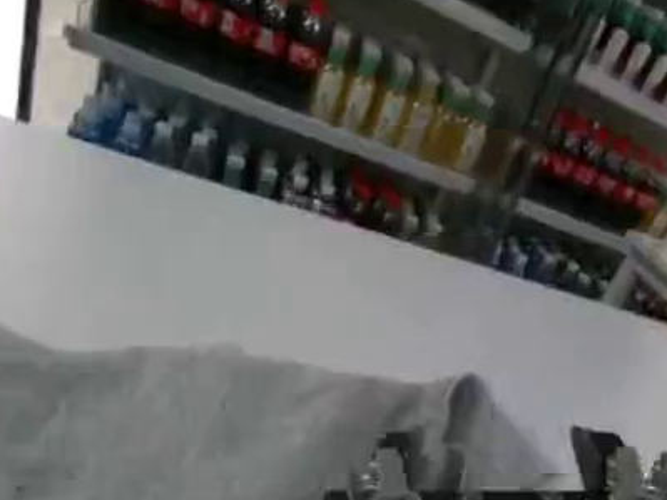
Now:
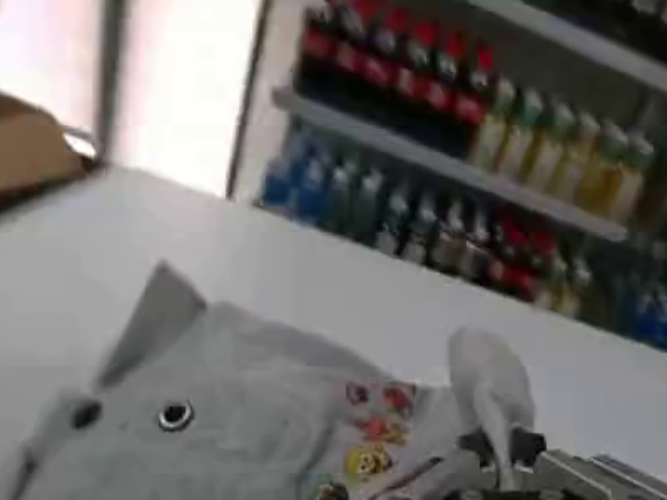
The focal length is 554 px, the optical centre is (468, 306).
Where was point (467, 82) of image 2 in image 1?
[299, 27]
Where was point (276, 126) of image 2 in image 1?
[80, 74]
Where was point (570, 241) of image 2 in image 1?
[422, 197]
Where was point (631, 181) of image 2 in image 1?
[475, 133]
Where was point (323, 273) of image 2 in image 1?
[112, 189]
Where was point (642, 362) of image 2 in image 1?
[475, 278]
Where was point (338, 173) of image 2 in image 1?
[161, 127]
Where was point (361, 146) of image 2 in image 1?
[184, 96]
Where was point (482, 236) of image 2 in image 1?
[329, 193]
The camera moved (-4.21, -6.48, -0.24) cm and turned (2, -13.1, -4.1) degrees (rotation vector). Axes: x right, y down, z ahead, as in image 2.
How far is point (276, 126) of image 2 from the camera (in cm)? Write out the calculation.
Same point in image 1: (80, 74)
Lens distortion: small
Without the rotation = (80, 74) rotated by (-2, 13.1, 4.1) degrees = (263, 102)
Parallax in y = 102 − 126 = -24 px
Pixels from centre = 102 − 306 = -204 px
Depth = (focal length × move down − pixels from centre × move ahead) / parallax = (554 × (-6.48) − (-204) × (-0.24)) / (-24) = (-3589.92 − 48.96) / (-24) = -3638.88 / (-24) = 151.6 cm
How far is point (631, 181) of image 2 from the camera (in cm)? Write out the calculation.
Same point in image 1: (475, 133)
Lens distortion: small
Without the rotation = (475, 133) rotated by (-2, 13.1, 4.1) degrees = (616, 154)
Parallax in y = 154 − 181 = -27 px
Pixels from centre = 154 − 306 = -152 px
Depth = (focal length × move down − pixels from centre × move ahead) / parallax = (554 × (-6.48) − (-152) × (-0.24)) / (-27) = (-3589.92 − 36.48) / (-27) = -3626.4 / (-27) = 134.3 cm
